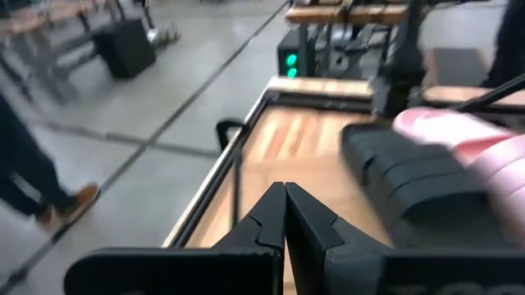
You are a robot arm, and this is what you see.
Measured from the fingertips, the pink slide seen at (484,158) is 277 millimeters away.
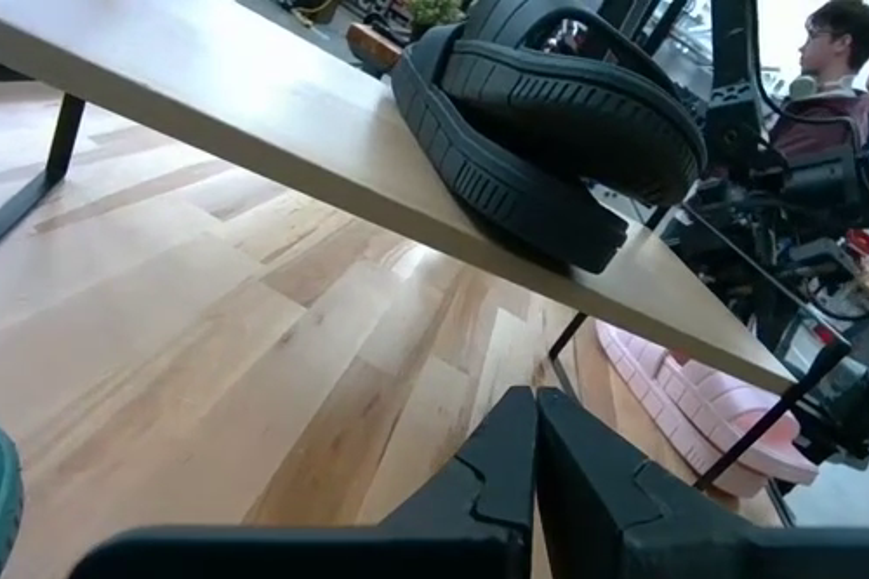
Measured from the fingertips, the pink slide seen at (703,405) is 430 millimeters away.
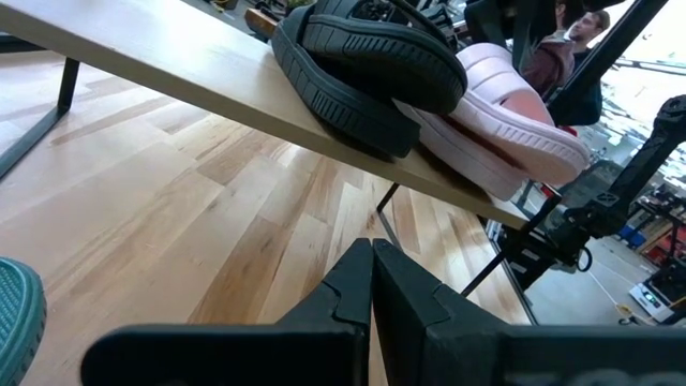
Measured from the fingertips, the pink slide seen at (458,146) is 182 millimeters away.
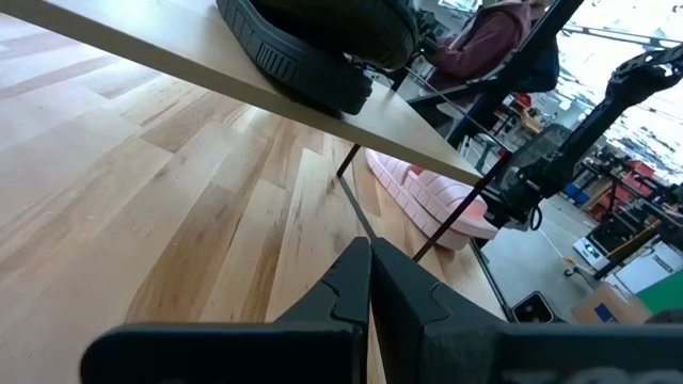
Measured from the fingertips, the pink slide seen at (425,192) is 424 millimeters away.
